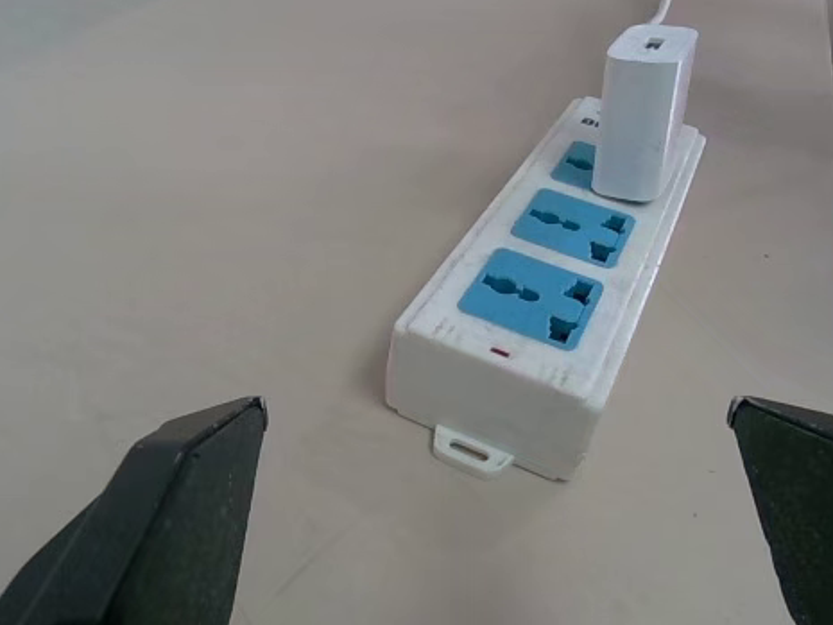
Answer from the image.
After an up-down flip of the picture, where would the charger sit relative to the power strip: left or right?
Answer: right
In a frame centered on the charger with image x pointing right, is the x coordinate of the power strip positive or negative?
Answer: negative
